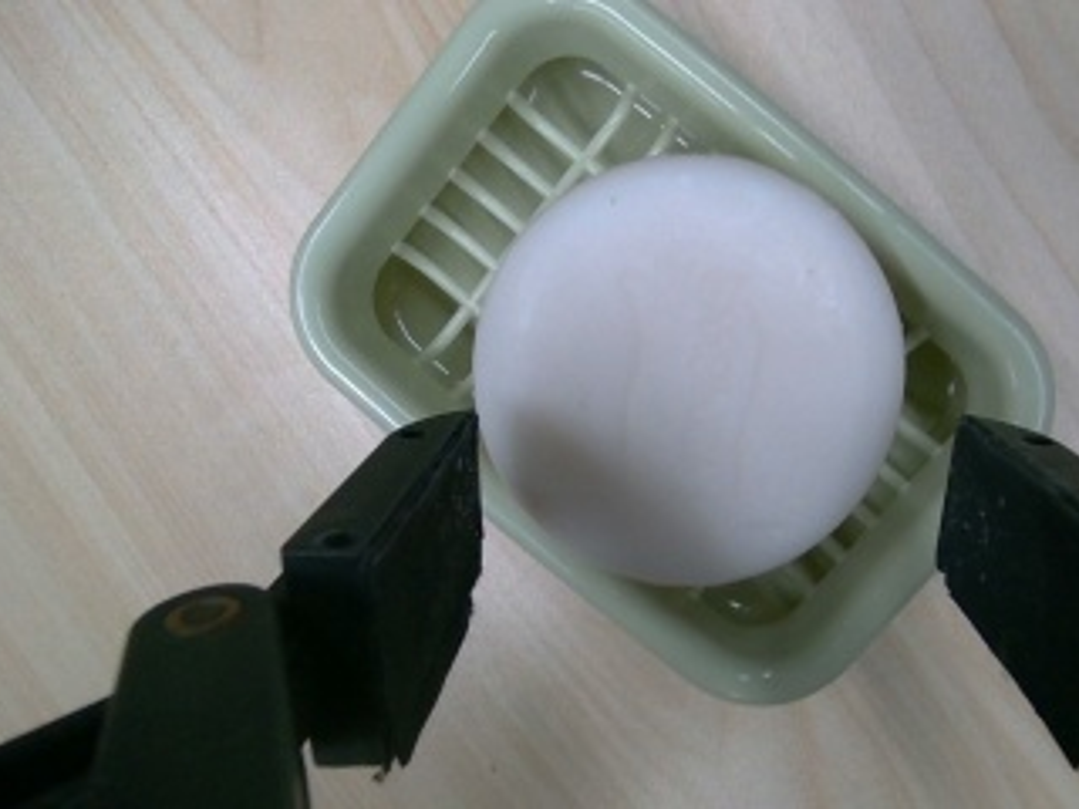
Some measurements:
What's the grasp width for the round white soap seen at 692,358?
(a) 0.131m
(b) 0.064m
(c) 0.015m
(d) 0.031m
b
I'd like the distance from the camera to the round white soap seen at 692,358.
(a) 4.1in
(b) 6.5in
a
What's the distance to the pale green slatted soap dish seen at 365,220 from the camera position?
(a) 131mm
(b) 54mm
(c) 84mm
a
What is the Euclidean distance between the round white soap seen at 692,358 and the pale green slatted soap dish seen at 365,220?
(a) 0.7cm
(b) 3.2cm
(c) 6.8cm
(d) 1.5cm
c
